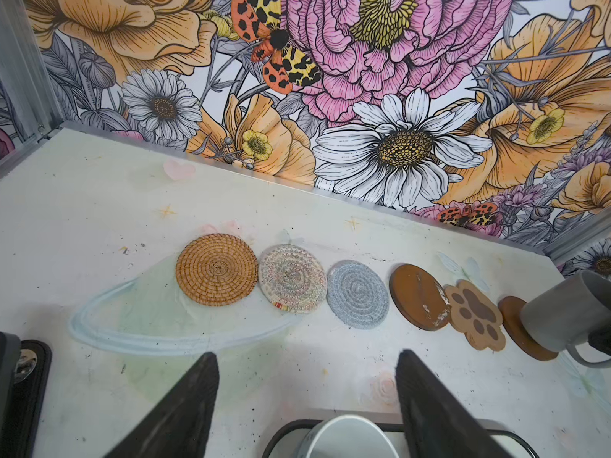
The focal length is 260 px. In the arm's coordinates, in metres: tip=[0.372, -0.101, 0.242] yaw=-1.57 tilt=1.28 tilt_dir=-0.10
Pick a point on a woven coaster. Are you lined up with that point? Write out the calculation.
Woven coaster: pixel (217, 261)
Going straight down, the gripper lands at: (230, 451)
Gap right in the image ≈ -0.058 m
Gap up in the image ≈ 0.191 m
Image right, in the arm's axes = (cos(yaw), sin(yaw)) = (cos(-1.57), sin(-1.57)) = (0.001, -1.000)
Image up, in the arm's axes = (-sin(yaw), cos(yaw)) = (1.000, 0.001)
Move = gap right × image right + gap up × image up = -0.058 × (0.001, -1.000) + 0.191 × (1.000, 0.001) = (0.191, 0.058) m
Goal = tip + move = (0.372, -0.101) + (0.191, 0.058) = (0.563, -0.043) m
Length of the move = √(0.191² + 0.058²) = 0.200 m
Lined up (within 0.02 m)? 0.200 ≥ 0.02, so no
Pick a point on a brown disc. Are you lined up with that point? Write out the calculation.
Brown disc: pixel (416, 291)
Going straight down, the gripper lands at: (230, 451)
Gap right in the image ≈ 0.268 m
Gap up in the image ≈ 0.200 m
Image right, in the arm's axes = (cos(yaw), sin(yaw)) = (cos(-1.57), sin(-1.57)) = (0.001, -1.000)
Image up, in the arm's axes = (-sin(yaw), cos(yaw)) = (1.000, 0.001)
Move = gap right × image right + gap up × image up = 0.268 × (0.001, -1.000) + 0.200 × (1.000, 0.001) = (0.200, -0.268) m
Goal = tip + move = (0.372, -0.101) + (0.200, -0.268) = (0.572, -0.369) m
Length of the move = √(0.200² + (-0.268)²) = 0.334 m
Lined up (within 0.02 m)? 0.334 ≥ 0.02, so no
